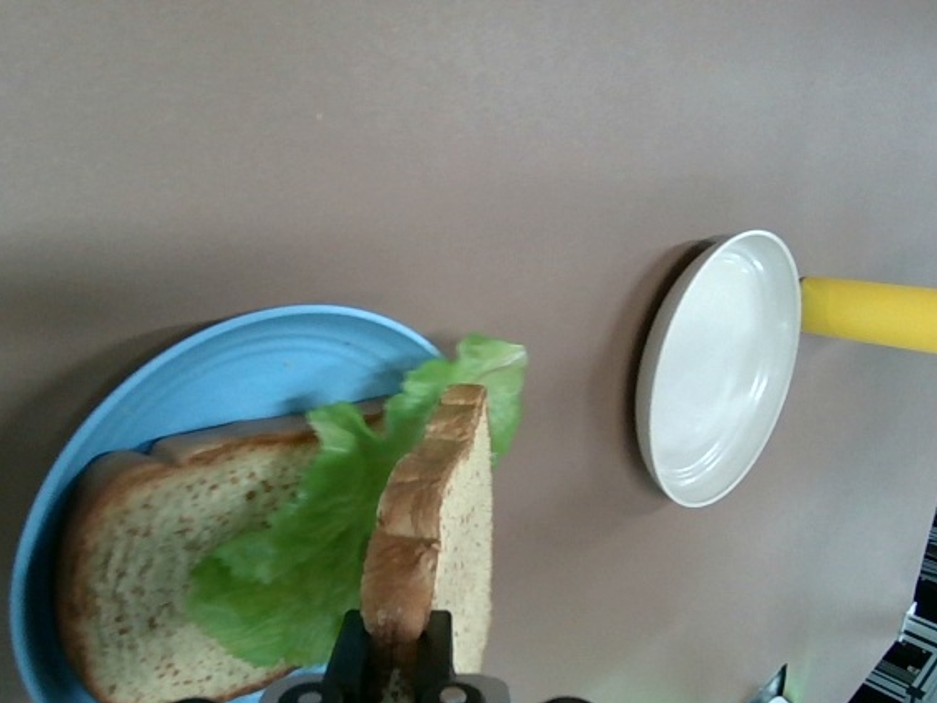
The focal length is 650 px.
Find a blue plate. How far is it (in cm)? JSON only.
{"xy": [286, 360], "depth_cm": 25.5}
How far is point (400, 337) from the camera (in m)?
0.27
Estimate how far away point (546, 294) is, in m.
0.35
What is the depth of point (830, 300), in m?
0.51
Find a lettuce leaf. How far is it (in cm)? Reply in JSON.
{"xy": [274, 589], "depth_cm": 24.8}
